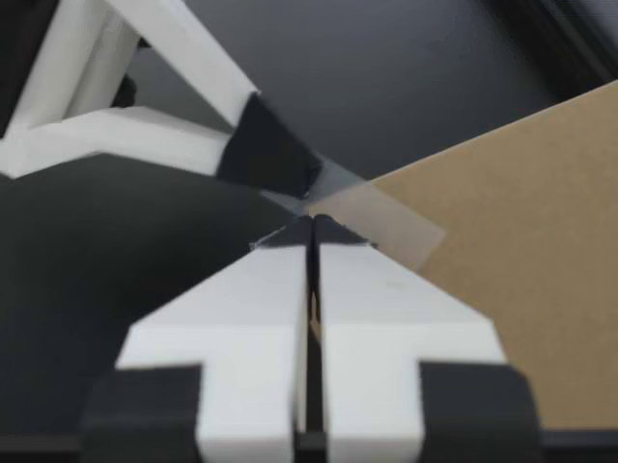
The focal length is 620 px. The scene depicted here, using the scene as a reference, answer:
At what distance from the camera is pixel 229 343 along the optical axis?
0.07m

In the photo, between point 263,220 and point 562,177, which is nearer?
point 562,177

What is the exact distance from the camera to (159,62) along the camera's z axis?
0.34 meters

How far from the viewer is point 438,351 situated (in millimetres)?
63

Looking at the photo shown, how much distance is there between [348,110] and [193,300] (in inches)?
10.49

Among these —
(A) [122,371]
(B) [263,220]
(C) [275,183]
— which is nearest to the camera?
(A) [122,371]

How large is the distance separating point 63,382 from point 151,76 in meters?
0.17

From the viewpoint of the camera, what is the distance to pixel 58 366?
0.901 ft

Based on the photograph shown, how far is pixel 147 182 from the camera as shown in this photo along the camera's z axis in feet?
1.02

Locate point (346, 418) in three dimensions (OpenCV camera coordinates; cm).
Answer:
(0.4, 1.6, 5.6)

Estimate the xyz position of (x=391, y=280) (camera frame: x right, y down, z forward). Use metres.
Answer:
(0.012, 0.005, 0.084)

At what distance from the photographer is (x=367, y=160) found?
318mm

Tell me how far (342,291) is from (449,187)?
99 mm

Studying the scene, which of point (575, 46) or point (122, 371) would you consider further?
point (575, 46)

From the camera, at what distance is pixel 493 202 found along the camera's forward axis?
6.60 inches

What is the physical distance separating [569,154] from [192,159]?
0.10 meters

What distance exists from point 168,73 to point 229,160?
19.5cm

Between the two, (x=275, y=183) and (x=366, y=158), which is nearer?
(x=275, y=183)

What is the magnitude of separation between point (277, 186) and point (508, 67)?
22.7 cm

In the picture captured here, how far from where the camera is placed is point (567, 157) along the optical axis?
17.3 centimetres

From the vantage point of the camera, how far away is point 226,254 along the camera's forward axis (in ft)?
0.97

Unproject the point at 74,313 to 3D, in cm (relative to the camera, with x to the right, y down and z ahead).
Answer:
(-10.7, 3.4, 28.4)

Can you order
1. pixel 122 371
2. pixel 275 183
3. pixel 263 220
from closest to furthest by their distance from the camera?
1. pixel 122 371
2. pixel 275 183
3. pixel 263 220
